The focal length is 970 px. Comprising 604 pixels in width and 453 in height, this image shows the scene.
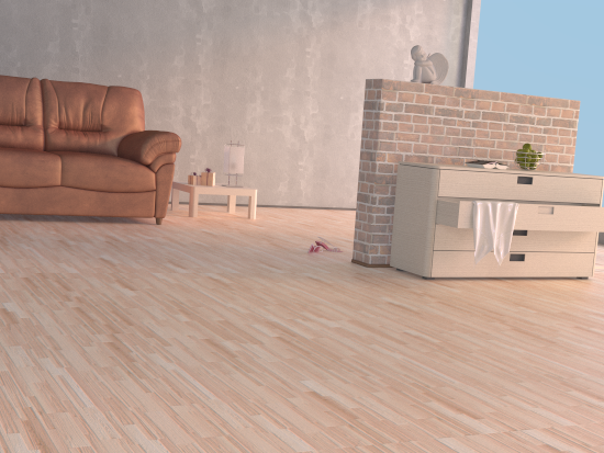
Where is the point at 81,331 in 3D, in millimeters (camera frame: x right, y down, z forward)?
(-754, 365, 3413)

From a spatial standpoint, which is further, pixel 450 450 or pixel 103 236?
pixel 103 236

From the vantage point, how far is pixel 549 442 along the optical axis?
8.00ft

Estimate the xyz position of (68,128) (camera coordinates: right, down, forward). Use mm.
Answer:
(-1703, -711, 7386)

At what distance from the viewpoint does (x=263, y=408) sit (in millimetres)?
2606

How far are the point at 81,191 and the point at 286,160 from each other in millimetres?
2832

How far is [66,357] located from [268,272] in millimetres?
2107

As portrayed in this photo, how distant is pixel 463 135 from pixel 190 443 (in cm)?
375

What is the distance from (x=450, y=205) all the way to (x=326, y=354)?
194 centimetres

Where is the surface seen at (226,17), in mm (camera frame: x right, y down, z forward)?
(-654, -1848, 8824)

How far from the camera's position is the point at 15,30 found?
26.7 ft

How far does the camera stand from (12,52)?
8144mm

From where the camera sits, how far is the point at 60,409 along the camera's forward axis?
2.50 m

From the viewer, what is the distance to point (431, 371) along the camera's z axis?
3.13 meters

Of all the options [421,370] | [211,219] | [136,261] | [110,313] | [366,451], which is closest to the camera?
[366,451]

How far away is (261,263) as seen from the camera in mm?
5383

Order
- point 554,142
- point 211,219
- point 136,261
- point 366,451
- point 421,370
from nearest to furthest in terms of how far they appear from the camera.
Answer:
point 366,451 < point 421,370 < point 136,261 < point 554,142 < point 211,219

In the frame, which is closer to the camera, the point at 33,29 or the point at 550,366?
the point at 550,366

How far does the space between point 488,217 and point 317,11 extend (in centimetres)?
467

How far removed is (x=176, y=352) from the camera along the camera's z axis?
10.5ft

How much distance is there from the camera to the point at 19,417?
7.94ft

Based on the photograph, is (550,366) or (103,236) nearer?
(550,366)

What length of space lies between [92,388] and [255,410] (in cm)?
47
